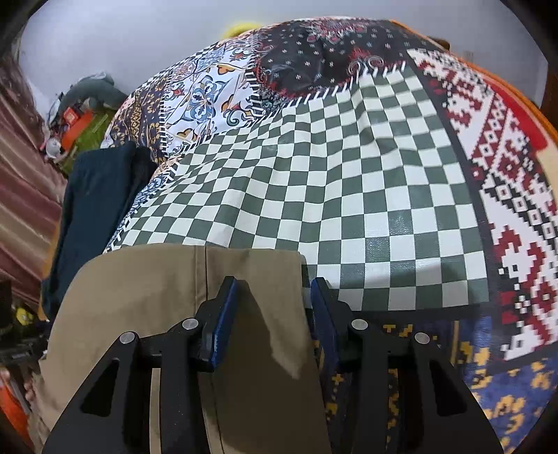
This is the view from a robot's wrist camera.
**Between pixel <118, 112> and pixel <372, 124>, which is at greater depth?**
I'd go with pixel <118, 112>.

**What is the distance between the camera and pixel <346, 138>?**
The depth is 15.2 cm.

**Depth check: which is nearer the camera, pixel <401, 225> or pixel <297, 180>?**
Pretty sure it's pixel <401, 225>.

**Along the viewing direction, how far away is pixel <137, 251>?**
It's 11.8 cm away.

**i need the depth for pixel <413, 206>**
The camera is 10.5 cm from pixel <413, 206>.

